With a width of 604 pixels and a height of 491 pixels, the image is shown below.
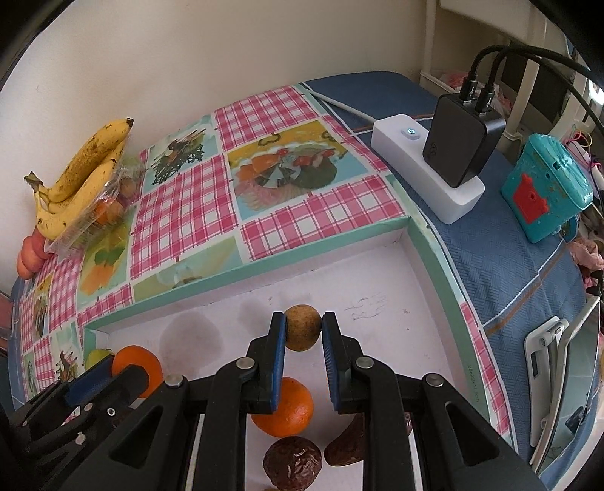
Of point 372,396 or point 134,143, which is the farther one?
point 134,143

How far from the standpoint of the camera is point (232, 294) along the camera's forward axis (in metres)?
0.156

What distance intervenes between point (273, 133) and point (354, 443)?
288 millimetres

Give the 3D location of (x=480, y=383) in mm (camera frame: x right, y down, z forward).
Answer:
(102, 70, 87)

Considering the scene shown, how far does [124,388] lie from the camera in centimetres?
8.8

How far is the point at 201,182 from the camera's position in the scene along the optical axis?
0.216 m

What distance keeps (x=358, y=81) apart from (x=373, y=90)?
0.041 m

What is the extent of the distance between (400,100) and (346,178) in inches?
7.69

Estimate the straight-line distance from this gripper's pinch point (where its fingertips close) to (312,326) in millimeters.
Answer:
8

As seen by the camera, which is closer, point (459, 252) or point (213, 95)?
point (459, 252)

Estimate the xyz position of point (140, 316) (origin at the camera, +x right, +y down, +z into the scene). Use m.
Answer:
(-0.130, 0.046, 0.151)

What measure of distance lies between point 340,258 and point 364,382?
0.092 m

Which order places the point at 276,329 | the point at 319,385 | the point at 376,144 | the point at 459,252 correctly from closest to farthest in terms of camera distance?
1. the point at 276,329
2. the point at 319,385
3. the point at 459,252
4. the point at 376,144

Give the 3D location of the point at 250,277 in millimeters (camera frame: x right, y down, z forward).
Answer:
(-33, 12, 148)

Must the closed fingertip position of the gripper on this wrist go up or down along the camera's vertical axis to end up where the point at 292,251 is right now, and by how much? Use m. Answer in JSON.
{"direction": "up", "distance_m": 0.041}

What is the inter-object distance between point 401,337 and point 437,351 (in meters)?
0.029

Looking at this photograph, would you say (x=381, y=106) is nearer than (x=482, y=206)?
No

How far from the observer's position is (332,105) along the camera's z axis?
0.802 feet

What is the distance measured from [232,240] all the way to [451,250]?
0.171 m

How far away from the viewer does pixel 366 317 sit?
0.458 ft

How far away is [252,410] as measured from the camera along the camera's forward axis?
0.066 m

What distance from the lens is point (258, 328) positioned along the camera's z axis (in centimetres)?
14.7

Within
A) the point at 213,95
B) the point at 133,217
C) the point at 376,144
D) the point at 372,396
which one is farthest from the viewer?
the point at 213,95

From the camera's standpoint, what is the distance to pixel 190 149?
253 millimetres

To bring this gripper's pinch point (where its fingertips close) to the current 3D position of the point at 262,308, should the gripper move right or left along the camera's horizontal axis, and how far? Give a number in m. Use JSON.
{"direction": "left", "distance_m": 0.027}

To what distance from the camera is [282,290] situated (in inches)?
6.09

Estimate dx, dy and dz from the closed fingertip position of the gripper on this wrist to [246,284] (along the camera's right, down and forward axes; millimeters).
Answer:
(-38, -20, 23)
